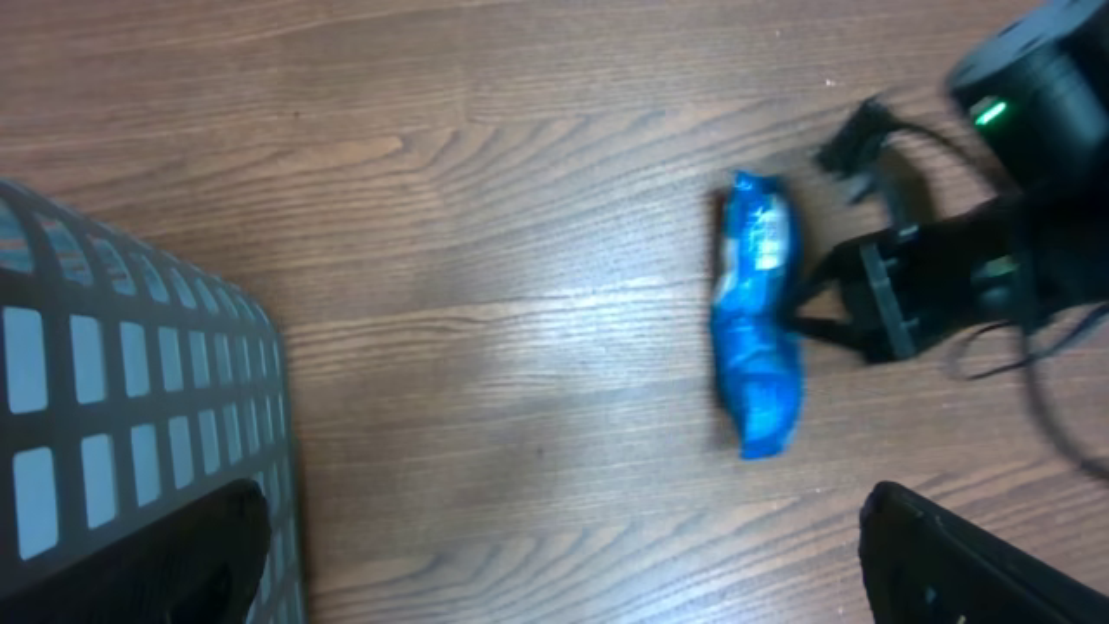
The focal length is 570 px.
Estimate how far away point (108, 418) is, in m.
0.174
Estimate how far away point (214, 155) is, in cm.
38.4
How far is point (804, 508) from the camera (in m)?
0.392
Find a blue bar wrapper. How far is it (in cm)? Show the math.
Location: (759, 375)
Opposite edges: (754, 175), (758, 458)
Size in the image = √((758 − 754)² + (458 − 175)²) = 283 px
Physical size ≈ 18.6 cm
Depth = focal length × physical size ÷ size in the image = 570 × 18.6 ÷ 283 = 37.5 cm
